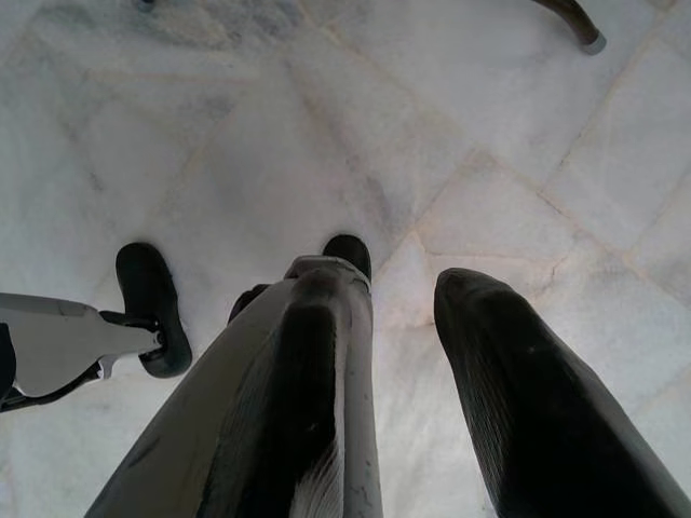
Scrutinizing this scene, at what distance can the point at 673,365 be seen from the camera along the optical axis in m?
0.616

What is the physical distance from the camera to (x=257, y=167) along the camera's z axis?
0.629 m

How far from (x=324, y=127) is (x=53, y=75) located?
0.412 m

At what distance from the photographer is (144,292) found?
2.006 feet

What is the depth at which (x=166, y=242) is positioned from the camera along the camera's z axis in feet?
2.104

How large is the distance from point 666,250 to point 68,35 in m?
0.915

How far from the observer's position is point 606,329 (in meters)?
0.617

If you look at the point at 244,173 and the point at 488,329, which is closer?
the point at 488,329

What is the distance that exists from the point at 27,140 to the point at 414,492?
30.56 inches

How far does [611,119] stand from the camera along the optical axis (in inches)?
23.75

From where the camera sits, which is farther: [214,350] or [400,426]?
[400,426]

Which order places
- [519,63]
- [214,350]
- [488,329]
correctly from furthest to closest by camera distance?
[519,63] > [214,350] > [488,329]

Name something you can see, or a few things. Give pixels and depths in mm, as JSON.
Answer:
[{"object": "pale marble floor", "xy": [324, 140], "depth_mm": 622}]

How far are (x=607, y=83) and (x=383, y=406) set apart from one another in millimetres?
552

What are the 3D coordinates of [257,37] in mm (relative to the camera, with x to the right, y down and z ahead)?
(-127, -311, 622)

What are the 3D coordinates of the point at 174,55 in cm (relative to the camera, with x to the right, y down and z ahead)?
(-25.0, -28.9, 63.0)

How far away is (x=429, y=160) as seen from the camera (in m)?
0.615

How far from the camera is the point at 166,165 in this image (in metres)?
0.637
